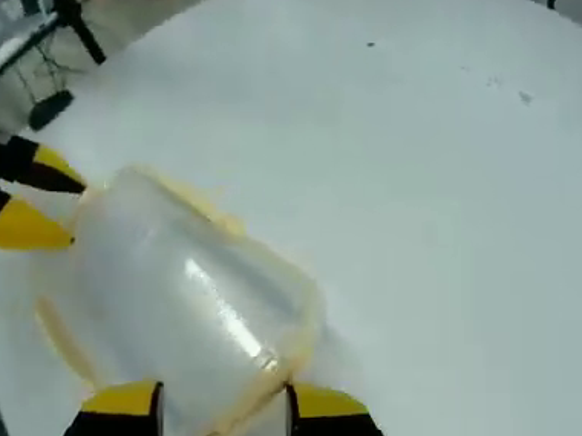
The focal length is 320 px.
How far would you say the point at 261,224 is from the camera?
248 mm

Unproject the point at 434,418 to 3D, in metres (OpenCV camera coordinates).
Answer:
(0.093, 0.115, 0.154)

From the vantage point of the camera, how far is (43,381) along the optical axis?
0.186 metres

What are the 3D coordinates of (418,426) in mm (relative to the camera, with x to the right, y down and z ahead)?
(83, 118, 153)

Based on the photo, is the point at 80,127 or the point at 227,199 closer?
the point at 227,199

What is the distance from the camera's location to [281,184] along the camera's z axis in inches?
10.55

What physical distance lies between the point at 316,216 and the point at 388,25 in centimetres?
37.1

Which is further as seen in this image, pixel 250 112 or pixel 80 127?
pixel 80 127

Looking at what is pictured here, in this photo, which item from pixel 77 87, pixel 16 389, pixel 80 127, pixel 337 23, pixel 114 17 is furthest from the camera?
pixel 114 17

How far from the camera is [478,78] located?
0.322m

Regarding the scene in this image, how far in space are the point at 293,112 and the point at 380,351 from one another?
0.237 m

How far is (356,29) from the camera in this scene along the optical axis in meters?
0.422

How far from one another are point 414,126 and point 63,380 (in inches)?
14.93

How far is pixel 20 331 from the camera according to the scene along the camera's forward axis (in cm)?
21.4

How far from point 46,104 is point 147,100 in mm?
243

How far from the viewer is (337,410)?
8.6 centimetres

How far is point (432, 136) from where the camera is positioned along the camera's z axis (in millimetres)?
276

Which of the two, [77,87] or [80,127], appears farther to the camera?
[77,87]

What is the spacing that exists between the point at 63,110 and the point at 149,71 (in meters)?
0.181

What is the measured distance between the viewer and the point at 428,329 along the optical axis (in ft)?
0.611

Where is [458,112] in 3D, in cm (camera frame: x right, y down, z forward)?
(17.8, -10.7, 29.2)

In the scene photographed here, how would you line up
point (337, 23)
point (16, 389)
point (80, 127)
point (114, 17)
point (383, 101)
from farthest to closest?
point (114, 17)
point (337, 23)
point (80, 127)
point (383, 101)
point (16, 389)

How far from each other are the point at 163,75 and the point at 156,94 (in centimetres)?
5.4
